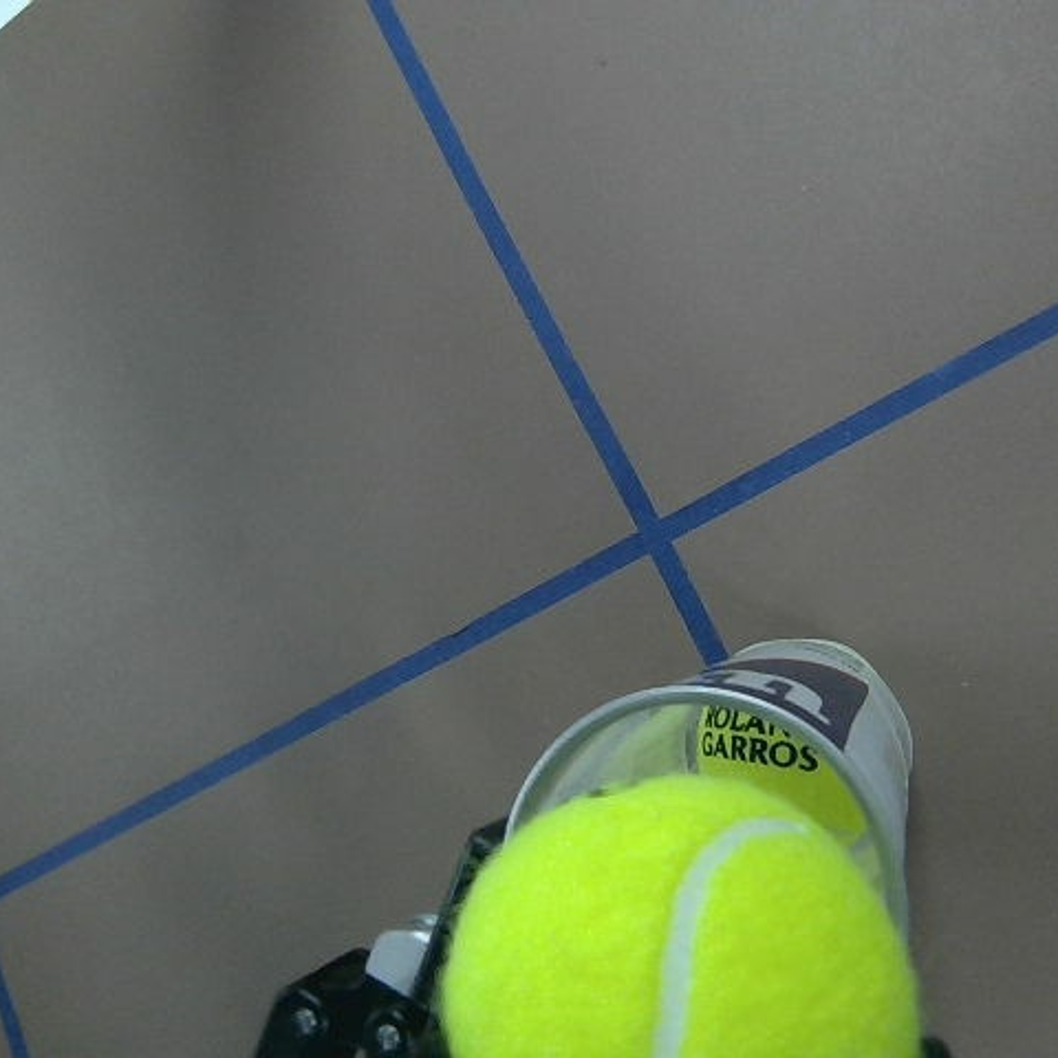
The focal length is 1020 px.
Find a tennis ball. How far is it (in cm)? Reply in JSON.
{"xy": [675, 915], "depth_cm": 12.4}
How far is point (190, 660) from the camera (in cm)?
47.7
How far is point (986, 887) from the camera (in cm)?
36.6
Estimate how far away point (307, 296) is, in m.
0.466
